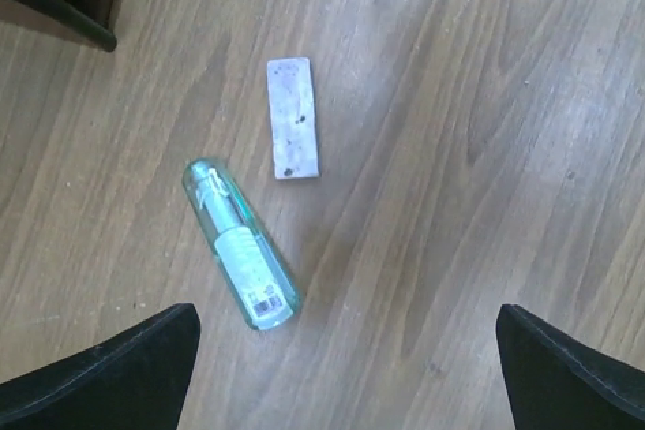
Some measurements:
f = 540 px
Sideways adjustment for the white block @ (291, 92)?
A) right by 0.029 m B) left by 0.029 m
B
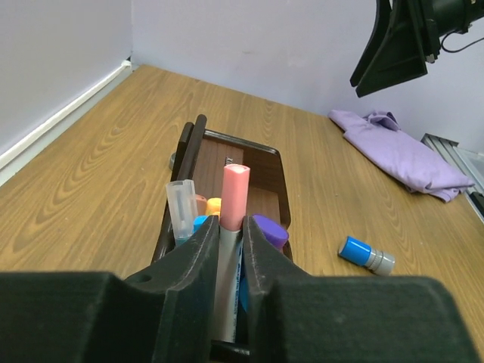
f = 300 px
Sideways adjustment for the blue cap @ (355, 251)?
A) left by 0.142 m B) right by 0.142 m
B
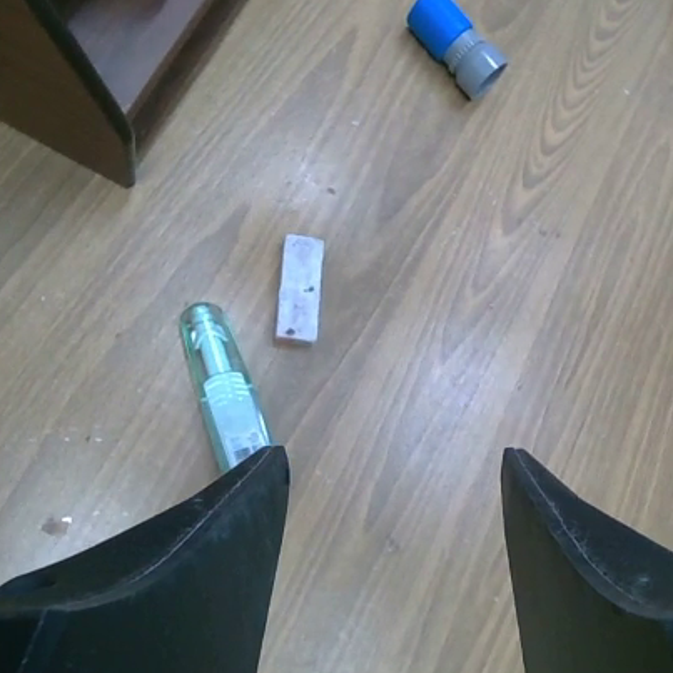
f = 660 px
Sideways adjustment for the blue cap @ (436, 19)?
right by 0.016 m
